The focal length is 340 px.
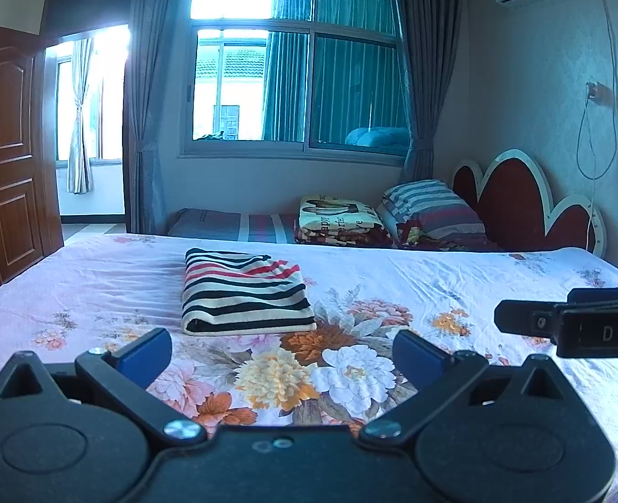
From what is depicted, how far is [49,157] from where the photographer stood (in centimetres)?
195.3

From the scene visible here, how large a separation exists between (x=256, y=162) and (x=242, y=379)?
2073 millimetres

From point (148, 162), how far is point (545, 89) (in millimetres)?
2468

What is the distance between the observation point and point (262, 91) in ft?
7.289

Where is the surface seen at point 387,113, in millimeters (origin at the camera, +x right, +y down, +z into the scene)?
(610, -1041, 2386)

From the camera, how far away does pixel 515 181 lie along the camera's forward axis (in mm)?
1711

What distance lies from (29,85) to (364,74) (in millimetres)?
2460

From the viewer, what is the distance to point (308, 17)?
199.1 centimetres

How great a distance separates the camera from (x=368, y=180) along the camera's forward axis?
2.327 m

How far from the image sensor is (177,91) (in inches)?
76.47

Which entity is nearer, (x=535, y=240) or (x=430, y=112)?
(x=535, y=240)

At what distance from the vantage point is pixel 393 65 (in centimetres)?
224.0

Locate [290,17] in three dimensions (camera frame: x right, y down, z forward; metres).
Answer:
(-0.096, -1.642, 1.977)

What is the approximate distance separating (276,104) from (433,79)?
3.799ft

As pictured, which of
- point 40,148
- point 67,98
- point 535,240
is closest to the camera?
point 535,240

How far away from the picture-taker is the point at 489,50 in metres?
1.850

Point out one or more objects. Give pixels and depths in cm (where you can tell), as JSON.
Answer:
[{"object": "shirt", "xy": [246, 294], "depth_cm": 36.3}, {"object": "window", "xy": [297, 63]}, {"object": "bed", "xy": [452, 278]}]

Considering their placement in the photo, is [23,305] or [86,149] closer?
[23,305]
